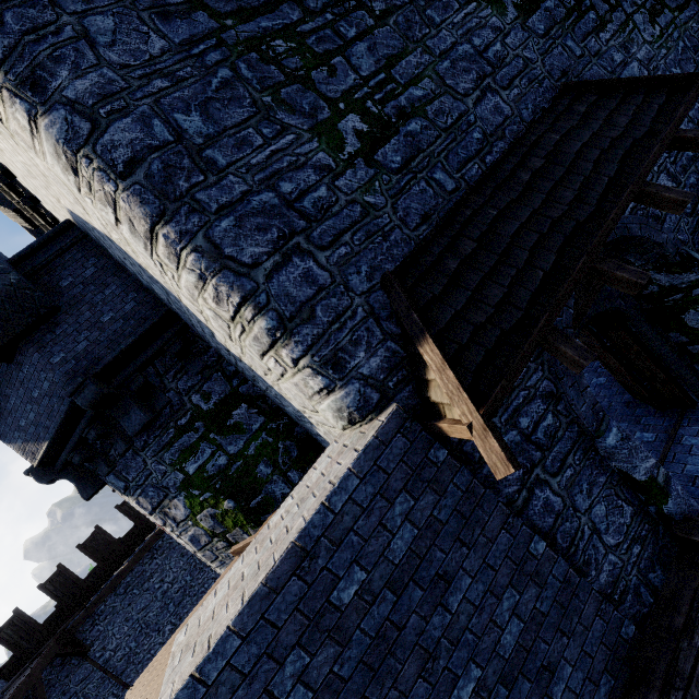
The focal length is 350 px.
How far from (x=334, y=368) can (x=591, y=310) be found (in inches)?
175

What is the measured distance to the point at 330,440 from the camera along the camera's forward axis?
594 cm

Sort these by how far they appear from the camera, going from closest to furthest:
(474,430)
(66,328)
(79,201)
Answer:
1. (474,430)
2. (79,201)
3. (66,328)

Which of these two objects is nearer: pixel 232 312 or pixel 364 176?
pixel 232 312

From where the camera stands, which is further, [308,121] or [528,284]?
[308,121]

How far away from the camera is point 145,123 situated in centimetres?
320

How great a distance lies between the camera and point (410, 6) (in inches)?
172

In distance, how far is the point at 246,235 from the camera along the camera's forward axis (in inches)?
131

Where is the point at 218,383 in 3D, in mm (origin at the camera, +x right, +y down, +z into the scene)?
(-2862, 754, 7664)

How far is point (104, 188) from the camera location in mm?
3258

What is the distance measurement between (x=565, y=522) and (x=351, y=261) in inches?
147

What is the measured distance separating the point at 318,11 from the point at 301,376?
4113mm

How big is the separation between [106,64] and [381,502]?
186 inches

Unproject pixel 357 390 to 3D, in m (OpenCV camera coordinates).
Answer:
(0.08, 0.42, 3.55)

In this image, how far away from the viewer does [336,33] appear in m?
3.98

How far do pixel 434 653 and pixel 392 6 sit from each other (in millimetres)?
7057

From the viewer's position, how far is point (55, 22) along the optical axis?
310 cm

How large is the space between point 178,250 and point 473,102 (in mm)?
4052

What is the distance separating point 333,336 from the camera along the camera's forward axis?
11.4 ft

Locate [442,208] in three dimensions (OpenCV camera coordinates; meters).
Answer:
(1.09, -1.64, 4.06)

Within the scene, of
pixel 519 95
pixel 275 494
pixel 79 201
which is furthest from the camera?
pixel 275 494

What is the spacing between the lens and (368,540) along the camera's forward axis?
3137mm

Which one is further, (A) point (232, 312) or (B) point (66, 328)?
(B) point (66, 328)
